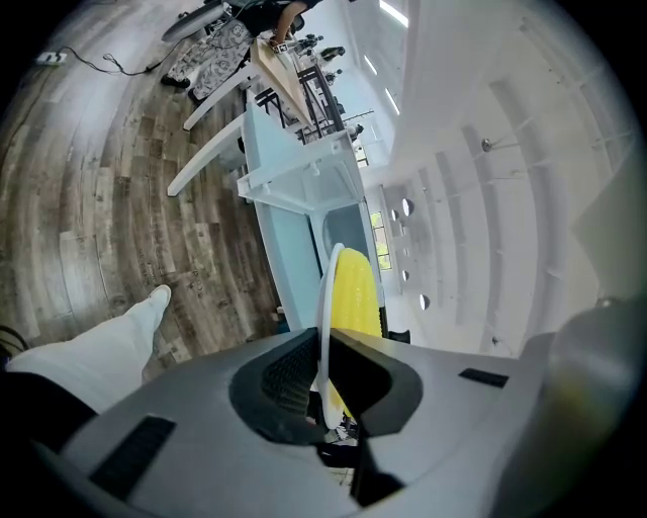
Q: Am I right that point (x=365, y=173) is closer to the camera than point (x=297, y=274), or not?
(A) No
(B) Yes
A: A
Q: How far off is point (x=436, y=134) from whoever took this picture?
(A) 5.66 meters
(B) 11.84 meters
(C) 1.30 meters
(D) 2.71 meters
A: D
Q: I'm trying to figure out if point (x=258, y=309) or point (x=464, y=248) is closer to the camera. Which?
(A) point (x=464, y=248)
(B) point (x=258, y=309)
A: B
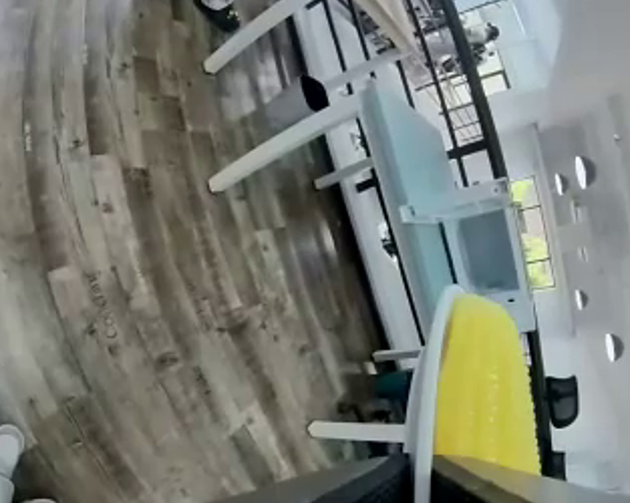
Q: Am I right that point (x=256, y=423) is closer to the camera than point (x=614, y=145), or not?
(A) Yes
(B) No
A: A
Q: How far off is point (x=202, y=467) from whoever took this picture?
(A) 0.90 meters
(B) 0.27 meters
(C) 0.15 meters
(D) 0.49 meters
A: A
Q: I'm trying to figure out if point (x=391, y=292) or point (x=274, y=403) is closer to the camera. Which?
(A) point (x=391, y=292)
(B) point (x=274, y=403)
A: B
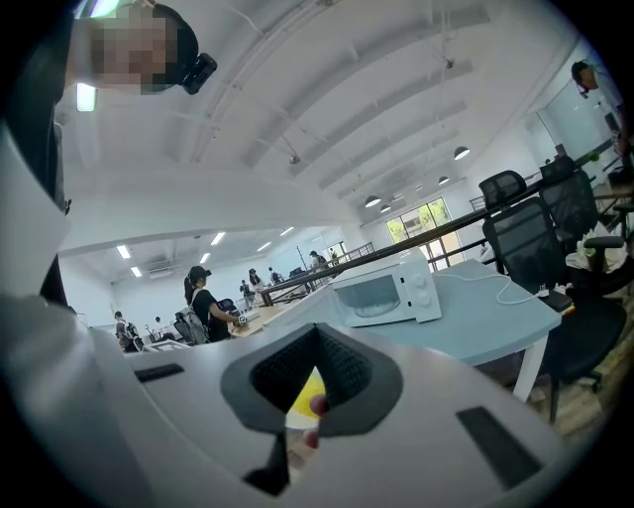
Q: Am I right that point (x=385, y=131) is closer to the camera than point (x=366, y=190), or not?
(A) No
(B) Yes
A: B
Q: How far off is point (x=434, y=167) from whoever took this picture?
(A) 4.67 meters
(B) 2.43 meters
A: A
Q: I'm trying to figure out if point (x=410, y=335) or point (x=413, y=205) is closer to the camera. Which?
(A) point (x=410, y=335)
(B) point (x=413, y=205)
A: A
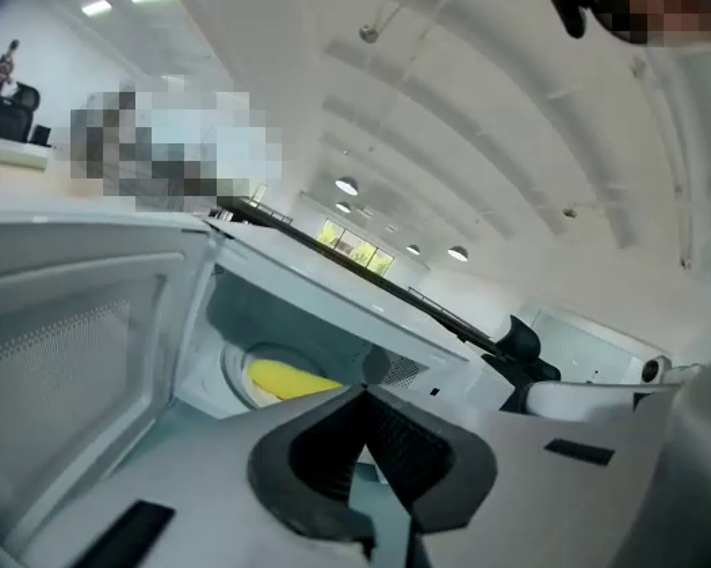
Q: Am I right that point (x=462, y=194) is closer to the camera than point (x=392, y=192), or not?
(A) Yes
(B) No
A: A
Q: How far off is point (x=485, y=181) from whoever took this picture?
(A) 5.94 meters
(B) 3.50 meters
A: B
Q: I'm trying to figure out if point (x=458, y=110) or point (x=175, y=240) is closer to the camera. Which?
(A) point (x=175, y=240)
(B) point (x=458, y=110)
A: A
